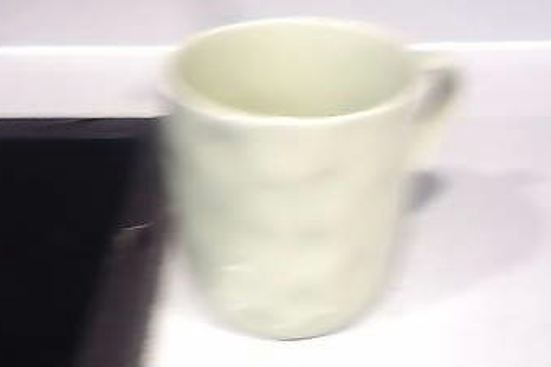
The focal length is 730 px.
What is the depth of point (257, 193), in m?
0.239
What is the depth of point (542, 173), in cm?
37.1
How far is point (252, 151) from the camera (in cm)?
22.8
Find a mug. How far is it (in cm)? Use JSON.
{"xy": [299, 122], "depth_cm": 22.1}
